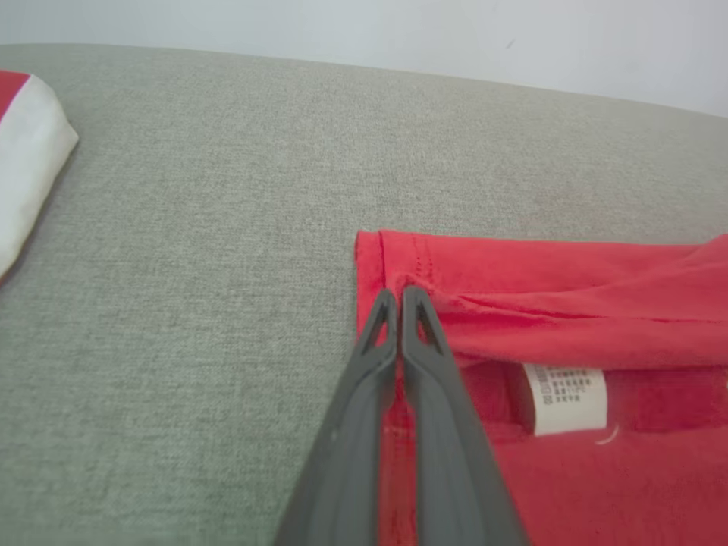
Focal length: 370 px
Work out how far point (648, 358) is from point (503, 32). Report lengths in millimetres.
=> 483 mm
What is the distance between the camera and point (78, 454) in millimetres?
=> 110 mm
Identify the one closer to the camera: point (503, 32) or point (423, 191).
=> point (423, 191)
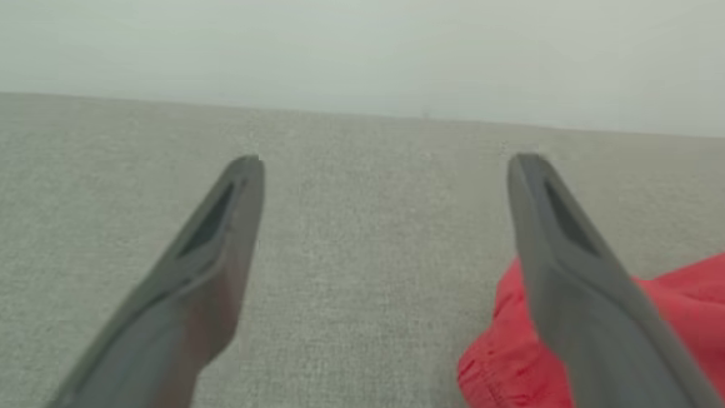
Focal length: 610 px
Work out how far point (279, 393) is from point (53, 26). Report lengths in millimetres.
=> 476 mm
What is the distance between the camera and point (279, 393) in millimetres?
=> 231 mm
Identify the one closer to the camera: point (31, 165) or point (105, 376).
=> point (105, 376)
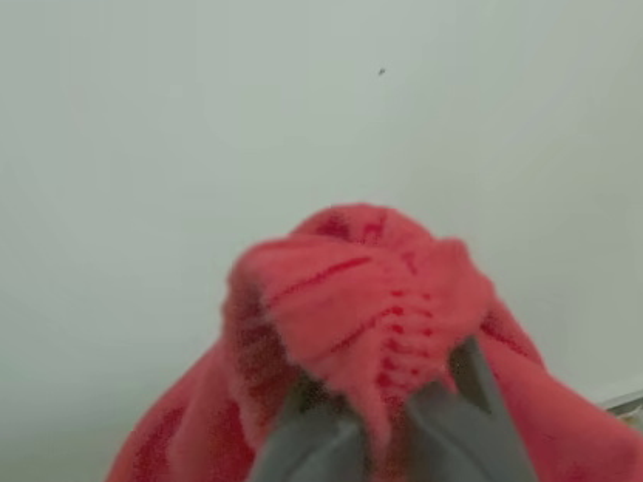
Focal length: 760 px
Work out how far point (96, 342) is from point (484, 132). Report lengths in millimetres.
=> 378 mm
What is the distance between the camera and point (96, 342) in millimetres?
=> 563 mm
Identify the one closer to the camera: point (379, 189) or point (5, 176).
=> point (5, 176)
